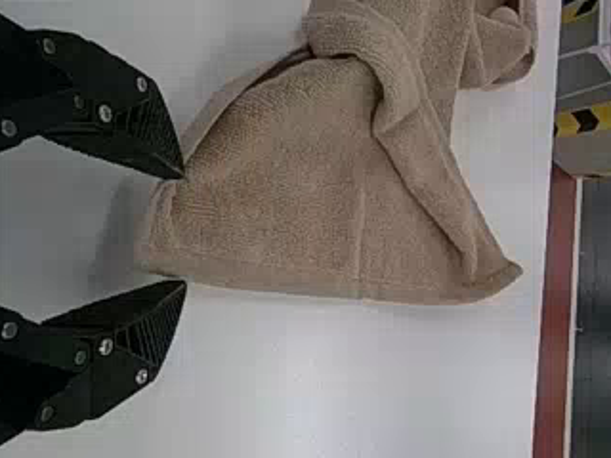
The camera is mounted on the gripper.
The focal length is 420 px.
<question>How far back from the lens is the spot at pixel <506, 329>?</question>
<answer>41.5 cm</answer>
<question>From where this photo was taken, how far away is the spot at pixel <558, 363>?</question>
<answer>243.2 cm</answer>
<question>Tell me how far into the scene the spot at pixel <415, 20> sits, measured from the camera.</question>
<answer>29.7 cm</answer>
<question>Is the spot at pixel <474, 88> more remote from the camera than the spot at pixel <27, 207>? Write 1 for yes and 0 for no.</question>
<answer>1</answer>
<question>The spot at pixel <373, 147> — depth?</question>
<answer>29.8 cm</answer>
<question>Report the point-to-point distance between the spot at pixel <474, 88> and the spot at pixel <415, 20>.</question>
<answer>10.4 cm</answer>
